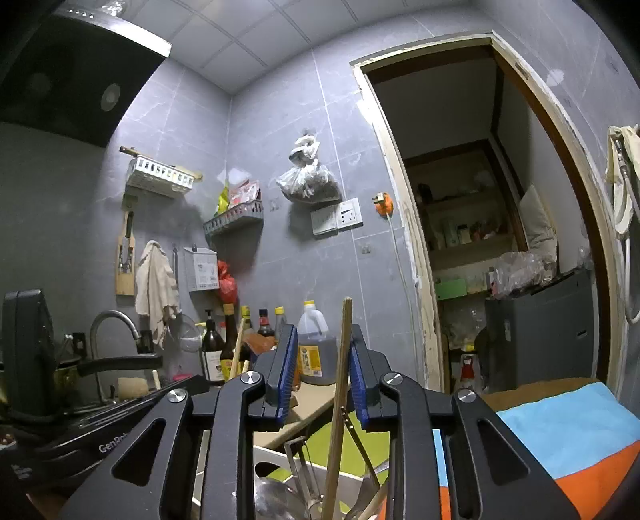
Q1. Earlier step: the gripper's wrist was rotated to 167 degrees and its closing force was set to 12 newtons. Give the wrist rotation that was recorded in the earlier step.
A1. 167 degrees

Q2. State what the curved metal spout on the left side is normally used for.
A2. Dispensing water

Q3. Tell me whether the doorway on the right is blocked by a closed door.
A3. No, it's open.

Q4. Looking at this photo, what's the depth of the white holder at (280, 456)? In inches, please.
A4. 5.4

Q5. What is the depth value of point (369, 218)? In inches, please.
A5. 28.5

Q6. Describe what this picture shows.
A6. A two-fingered black gripper with blue tips reaches into a grey-tiled kitchen with bottles, utensils and wall baskets, beside an open doorway to a room with shelves.

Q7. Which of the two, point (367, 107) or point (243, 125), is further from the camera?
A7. point (243, 125)

